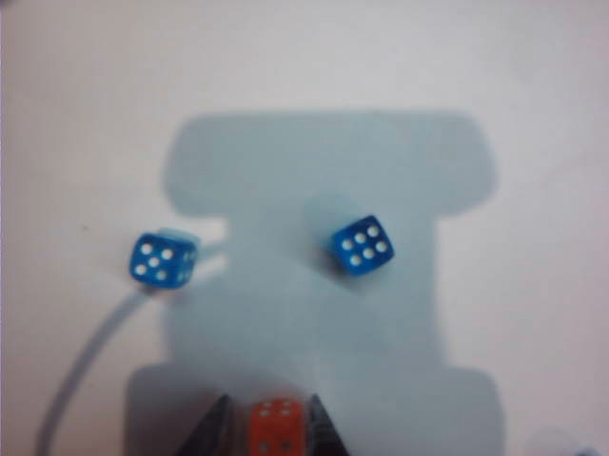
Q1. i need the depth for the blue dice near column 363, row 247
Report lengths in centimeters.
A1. 10.0 cm.

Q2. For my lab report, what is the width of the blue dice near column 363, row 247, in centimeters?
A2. 1.2 cm.

